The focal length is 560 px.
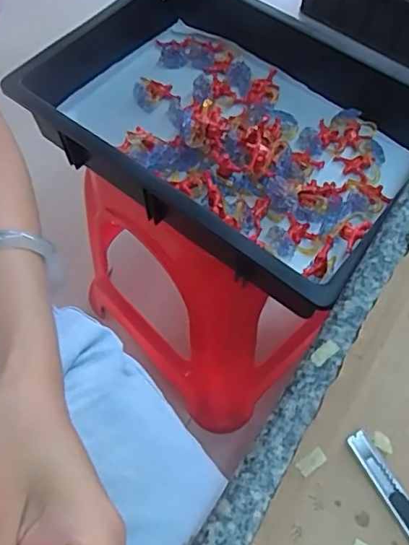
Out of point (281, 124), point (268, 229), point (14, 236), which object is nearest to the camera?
point (14, 236)

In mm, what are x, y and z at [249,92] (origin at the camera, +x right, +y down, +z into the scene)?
(61, -244, 741)

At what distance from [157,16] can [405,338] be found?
2.090 ft

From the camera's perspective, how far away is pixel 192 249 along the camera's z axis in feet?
2.318

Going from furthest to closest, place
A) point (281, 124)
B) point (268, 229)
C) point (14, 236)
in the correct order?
point (281, 124) > point (268, 229) > point (14, 236)

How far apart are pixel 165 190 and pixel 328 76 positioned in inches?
11.71

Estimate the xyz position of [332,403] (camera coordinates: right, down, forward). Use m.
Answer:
(0.069, 0.069, 0.304)

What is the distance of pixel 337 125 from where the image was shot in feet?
2.310

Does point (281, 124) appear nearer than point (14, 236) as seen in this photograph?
No

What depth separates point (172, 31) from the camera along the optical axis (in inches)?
31.74

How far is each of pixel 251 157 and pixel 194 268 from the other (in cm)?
16.9

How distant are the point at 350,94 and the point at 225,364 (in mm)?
431

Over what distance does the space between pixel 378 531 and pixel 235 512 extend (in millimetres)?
69

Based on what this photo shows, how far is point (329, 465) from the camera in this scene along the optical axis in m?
0.290

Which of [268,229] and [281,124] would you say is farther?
[281,124]

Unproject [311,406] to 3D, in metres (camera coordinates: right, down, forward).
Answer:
(0.059, 0.073, 0.313)

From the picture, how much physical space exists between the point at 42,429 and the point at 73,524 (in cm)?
4.3

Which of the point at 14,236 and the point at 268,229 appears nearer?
the point at 14,236

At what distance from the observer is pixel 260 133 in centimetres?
65.0

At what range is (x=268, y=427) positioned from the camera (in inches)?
12.20

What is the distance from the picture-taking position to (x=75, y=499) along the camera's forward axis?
0.209 m

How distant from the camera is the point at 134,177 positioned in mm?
589

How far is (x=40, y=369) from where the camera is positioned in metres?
0.261
